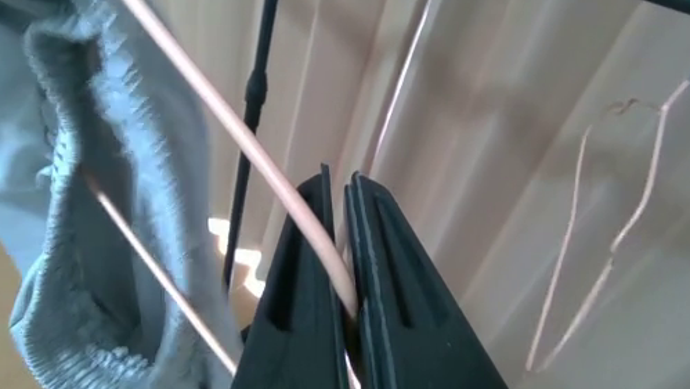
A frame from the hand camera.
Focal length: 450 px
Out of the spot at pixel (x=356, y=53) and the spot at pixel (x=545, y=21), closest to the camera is the spot at pixel (x=545, y=21).
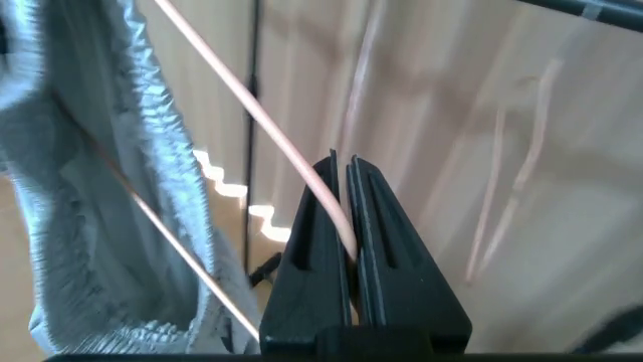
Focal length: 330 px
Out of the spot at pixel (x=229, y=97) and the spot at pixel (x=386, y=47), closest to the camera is the spot at pixel (x=386, y=47).
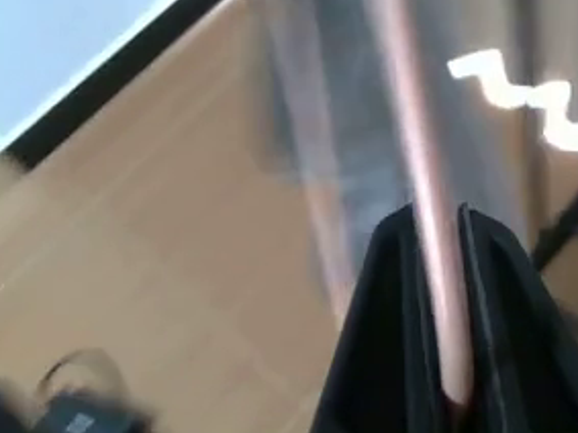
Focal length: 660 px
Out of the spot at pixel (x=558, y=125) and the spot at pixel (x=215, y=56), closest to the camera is the spot at pixel (x=558, y=125).
